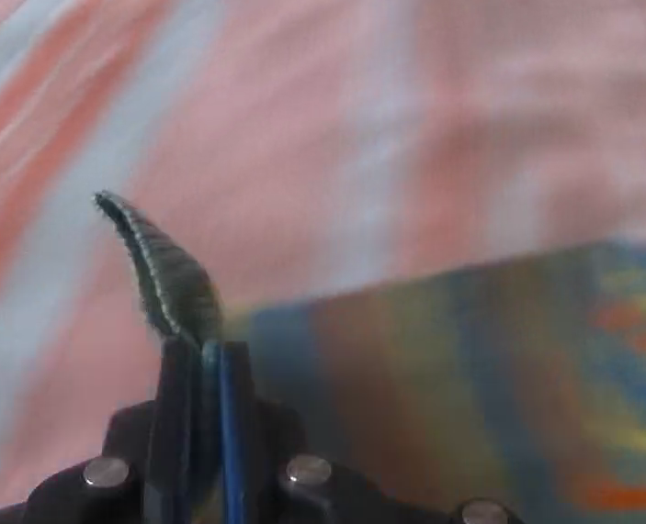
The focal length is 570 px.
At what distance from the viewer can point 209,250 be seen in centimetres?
20.6

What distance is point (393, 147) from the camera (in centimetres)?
26.3

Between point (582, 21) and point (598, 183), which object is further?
point (582, 21)

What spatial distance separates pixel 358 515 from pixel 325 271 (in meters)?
0.150

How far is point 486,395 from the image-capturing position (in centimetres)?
21.0

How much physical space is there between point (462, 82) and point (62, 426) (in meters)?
0.274

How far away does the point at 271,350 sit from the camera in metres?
0.194

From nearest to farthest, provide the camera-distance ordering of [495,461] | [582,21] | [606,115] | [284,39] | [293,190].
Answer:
[495,461] < [293,190] < [284,39] < [606,115] < [582,21]

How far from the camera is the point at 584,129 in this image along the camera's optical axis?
0.338 meters

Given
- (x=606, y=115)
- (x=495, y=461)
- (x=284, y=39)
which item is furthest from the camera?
(x=606, y=115)

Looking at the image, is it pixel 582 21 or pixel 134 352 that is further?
pixel 582 21

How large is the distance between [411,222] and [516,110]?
0.428ft

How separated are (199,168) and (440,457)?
14.6 cm

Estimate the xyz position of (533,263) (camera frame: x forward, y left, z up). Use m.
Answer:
(0.256, -0.100, -0.002)

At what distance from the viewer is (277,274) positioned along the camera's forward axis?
210 mm

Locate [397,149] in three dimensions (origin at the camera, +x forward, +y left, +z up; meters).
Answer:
(0.264, -0.036, 0.052)

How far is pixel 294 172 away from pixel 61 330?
4.55 inches

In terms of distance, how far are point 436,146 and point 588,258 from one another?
100 millimetres

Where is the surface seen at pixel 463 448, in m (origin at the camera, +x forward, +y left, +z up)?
(0.198, -0.054, -0.068)

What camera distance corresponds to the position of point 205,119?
23.8cm

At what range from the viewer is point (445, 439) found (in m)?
0.197

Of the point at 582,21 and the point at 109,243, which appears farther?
the point at 582,21

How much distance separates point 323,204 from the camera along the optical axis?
233 mm
